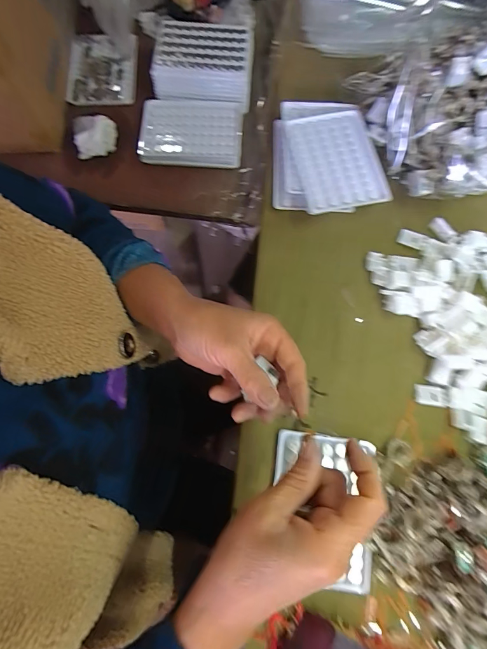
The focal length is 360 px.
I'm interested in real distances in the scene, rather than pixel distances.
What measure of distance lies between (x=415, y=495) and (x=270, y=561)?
20.1 centimetres

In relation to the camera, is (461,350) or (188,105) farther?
(188,105)

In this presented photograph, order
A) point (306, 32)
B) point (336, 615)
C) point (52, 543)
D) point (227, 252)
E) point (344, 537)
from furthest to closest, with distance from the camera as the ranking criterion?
point (227, 252), point (306, 32), point (336, 615), point (52, 543), point (344, 537)

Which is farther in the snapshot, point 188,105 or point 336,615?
point 188,105

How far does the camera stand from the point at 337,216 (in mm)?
428

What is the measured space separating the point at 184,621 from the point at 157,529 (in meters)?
0.226

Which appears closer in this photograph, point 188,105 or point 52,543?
point 52,543

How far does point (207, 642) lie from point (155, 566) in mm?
230

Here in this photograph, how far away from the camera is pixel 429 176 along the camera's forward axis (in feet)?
1.289

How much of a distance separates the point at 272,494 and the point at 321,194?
12.53 inches

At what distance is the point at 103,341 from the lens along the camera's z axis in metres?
0.306

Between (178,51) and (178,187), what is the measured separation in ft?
0.591

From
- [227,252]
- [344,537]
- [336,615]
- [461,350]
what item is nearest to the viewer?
[344,537]

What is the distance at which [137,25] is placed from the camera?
546mm

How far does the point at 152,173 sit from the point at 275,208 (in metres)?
0.190

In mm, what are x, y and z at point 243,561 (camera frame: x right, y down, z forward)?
(0, 138, 209)

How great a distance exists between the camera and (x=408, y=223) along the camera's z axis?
0.427m

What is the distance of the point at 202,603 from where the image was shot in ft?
0.711

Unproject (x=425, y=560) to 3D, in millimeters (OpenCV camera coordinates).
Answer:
(169, 220, 334)

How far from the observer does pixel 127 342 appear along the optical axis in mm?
332

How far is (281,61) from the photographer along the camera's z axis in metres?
0.494

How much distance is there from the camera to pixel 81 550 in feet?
0.851

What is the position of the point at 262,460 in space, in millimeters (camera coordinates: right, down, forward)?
(18, 134, 353)
